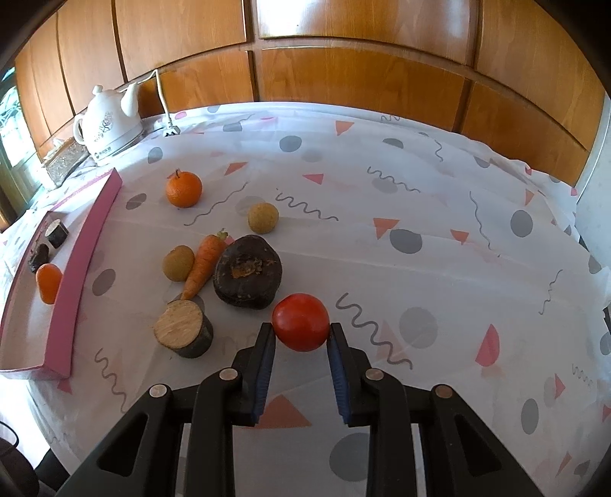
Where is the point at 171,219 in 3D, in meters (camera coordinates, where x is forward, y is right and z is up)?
(0.212, -0.131, 0.048)

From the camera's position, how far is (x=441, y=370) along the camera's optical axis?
0.123m

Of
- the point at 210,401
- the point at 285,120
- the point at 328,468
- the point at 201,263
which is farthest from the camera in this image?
the point at 285,120

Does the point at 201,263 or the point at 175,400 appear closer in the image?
the point at 175,400

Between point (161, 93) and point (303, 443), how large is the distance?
51.0cm

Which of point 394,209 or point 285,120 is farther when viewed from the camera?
point 285,120

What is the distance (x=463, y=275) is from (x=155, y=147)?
17.36 inches

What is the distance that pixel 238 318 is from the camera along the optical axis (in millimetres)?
150

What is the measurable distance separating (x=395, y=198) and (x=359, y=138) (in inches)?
4.28

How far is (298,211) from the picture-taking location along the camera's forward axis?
215mm

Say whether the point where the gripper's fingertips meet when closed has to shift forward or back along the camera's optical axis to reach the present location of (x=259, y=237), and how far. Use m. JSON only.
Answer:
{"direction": "forward", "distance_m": 0.027}

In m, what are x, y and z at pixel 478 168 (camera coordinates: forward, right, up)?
(0.230, 0.243, 0.133)

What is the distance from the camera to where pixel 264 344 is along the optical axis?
96mm

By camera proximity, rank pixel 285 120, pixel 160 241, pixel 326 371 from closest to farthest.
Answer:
pixel 326 371
pixel 160 241
pixel 285 120

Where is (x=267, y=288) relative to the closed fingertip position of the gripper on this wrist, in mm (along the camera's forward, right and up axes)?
(13, -21, 23)

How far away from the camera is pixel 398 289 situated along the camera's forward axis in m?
0.162

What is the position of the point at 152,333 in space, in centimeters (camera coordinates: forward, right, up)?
(13.9, -10.5, -4.8)

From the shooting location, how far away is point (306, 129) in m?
0.283

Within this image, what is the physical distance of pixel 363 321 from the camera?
0.487 ft

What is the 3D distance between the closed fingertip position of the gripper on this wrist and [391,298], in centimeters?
7.2

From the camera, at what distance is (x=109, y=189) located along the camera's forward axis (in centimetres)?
22.8

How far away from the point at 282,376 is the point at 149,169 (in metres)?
0.339

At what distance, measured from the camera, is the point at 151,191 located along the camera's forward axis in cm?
24.4

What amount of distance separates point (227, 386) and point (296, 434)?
0.214 feet

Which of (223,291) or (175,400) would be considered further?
(223,291)

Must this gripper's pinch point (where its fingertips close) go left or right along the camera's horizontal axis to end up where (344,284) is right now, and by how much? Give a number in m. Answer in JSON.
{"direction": "right", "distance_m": 0.031}

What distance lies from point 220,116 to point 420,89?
14.83 inches
